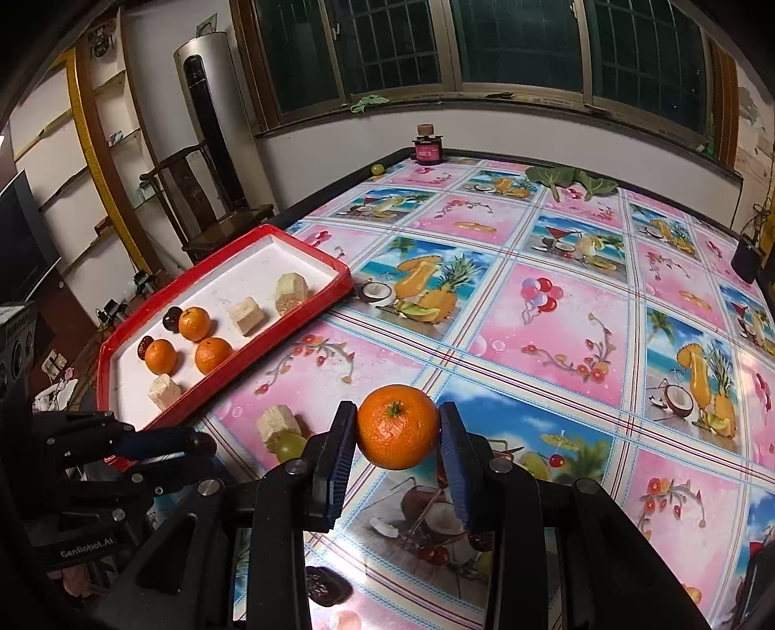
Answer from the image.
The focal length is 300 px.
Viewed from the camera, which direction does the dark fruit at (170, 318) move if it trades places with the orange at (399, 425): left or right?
Right
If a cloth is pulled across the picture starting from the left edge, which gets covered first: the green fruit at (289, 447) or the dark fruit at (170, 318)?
The dark fruit
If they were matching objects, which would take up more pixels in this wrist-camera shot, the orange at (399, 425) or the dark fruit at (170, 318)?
The orange
